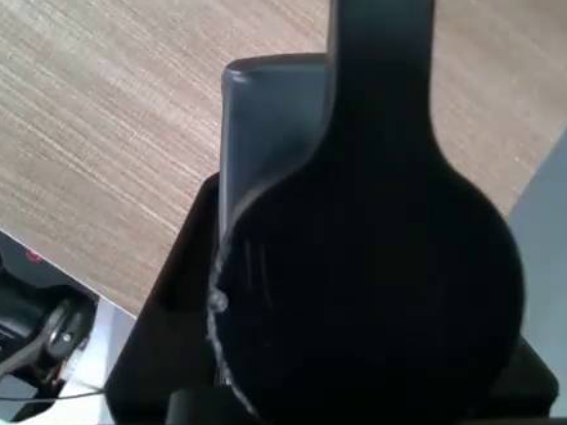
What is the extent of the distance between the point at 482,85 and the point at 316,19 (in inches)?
4.79

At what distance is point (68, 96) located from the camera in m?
0.262

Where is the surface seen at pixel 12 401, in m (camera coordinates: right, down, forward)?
(-0.488, 0.341, 0.735)

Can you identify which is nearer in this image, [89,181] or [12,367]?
[89,181]

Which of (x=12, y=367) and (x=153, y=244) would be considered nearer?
(x=153, y=244)

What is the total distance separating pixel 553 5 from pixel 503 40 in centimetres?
4.3

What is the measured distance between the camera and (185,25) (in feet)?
0.879

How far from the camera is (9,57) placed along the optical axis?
25.6cm

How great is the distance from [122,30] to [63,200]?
4.59 inches

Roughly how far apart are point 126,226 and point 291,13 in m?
0.177

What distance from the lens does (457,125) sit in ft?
0.958

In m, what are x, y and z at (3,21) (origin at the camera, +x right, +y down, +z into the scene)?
(-0.177, -0.121, 0.255)

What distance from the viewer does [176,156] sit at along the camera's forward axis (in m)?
0.272

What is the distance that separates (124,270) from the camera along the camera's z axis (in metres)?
0.273

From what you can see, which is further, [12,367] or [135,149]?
[12,367]

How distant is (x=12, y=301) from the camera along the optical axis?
76.7 cm

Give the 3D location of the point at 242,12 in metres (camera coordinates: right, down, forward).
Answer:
(-0.027, -0.131, 0.272)

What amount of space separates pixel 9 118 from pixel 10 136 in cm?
1.1

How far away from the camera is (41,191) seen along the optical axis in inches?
10.37

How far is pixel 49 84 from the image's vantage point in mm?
260

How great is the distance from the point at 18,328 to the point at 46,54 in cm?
69.0
